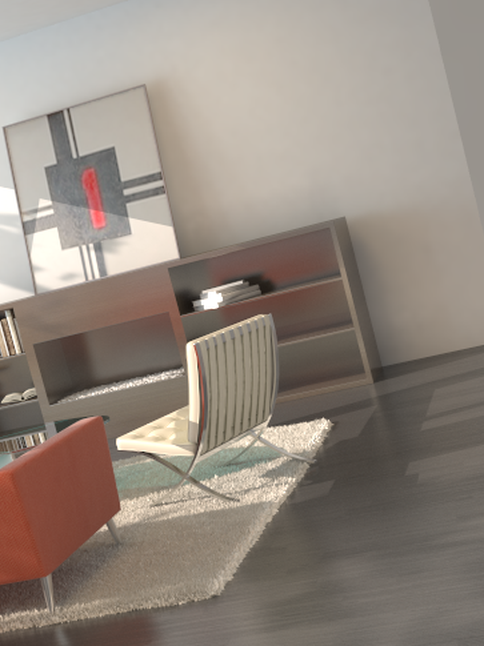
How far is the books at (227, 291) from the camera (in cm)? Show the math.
Endpoints: (200, 300), (255, 286)
Real size ~ 41.3 cm
Size in the image = sqrt((255 - 200)**2 + (300 - 286)**2) = 57 px
Focal length ~ 1180 px
Distance = focal length * real size / size in the image = 1180 * 41.3 / 57 = 855.0 cm
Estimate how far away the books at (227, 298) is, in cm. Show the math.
Endpoints: (193, 305), (259, 286)
Real size ~ 50.3 cm
Size in the image = sqrt((259 - 193)**2 + (305 - 286)**2) = 69 px
Distance = focal length * real size / size in the image = 1180 * 50.3 / 69 = 860.2 cm
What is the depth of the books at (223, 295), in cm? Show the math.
Endpoints: (193, 303), (259, 285)
Real size ~ 49.9 cm
Size in the image = sqrt((259 - 193)**2 + (303 - 285)**2) = 68 px
Distance = focal length * real size / size in the image = 1180 * 49.9 / 68 = 865.9 cm
